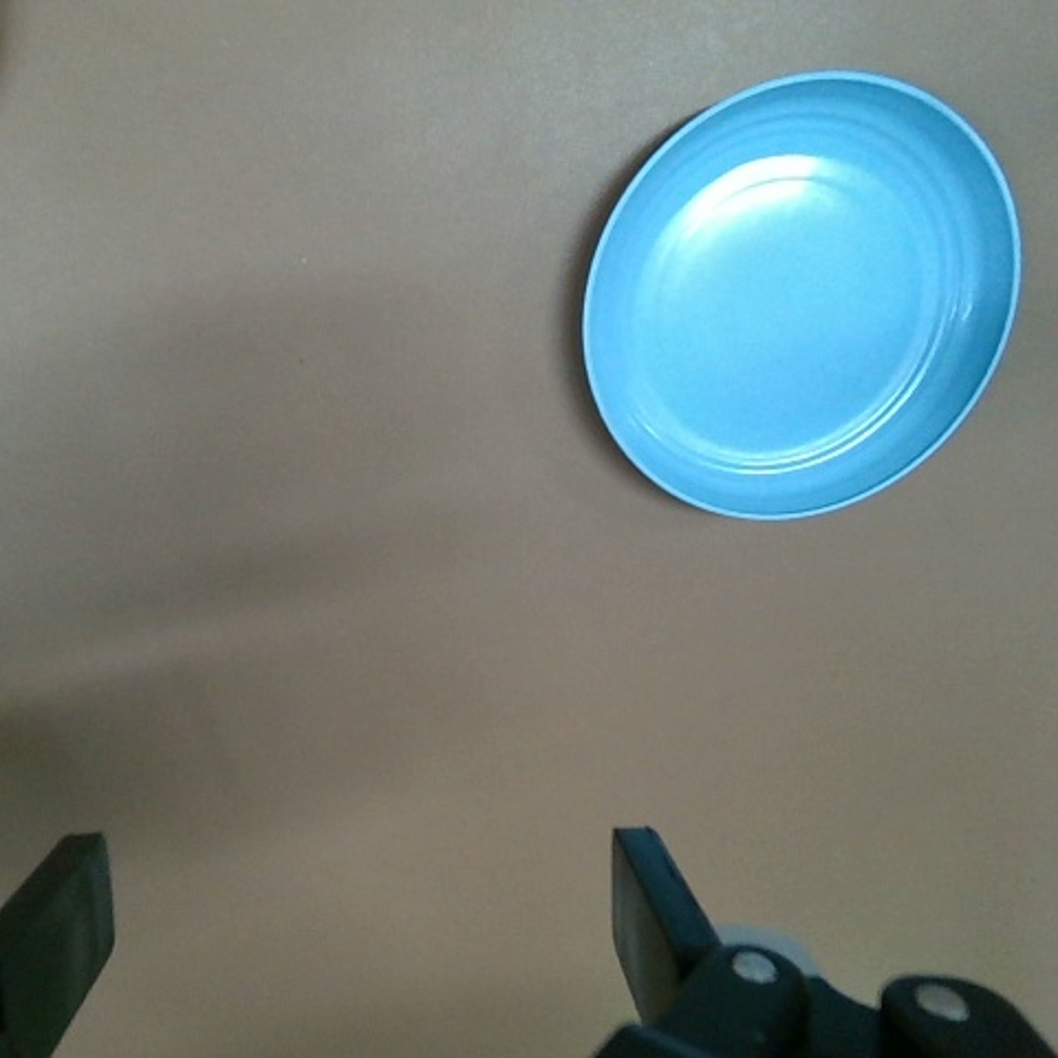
Width-wise, the blue plate comes in at 0.19m.
